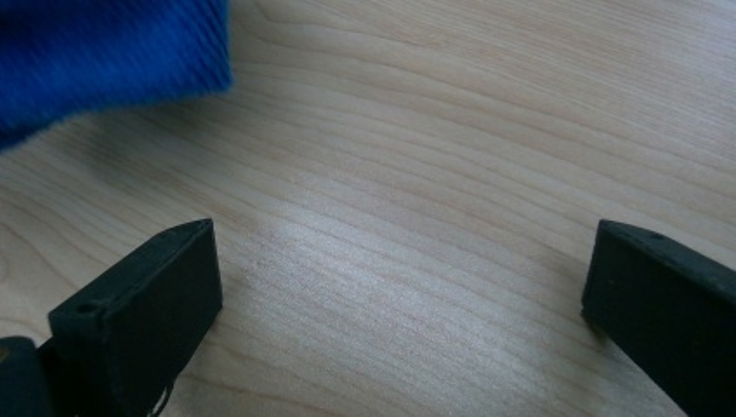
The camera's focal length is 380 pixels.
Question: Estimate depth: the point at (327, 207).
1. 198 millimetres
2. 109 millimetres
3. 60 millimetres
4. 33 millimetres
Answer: 2.

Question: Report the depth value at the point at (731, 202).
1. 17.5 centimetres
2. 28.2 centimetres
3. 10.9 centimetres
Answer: 3.

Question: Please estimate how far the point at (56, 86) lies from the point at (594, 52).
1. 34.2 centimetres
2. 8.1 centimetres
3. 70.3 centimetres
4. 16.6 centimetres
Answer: 4.

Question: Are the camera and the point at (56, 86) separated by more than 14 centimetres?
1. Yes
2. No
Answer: 2.

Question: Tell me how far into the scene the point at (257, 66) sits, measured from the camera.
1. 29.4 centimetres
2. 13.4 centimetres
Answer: 2.

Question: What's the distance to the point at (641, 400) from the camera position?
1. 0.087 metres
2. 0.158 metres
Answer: 1.

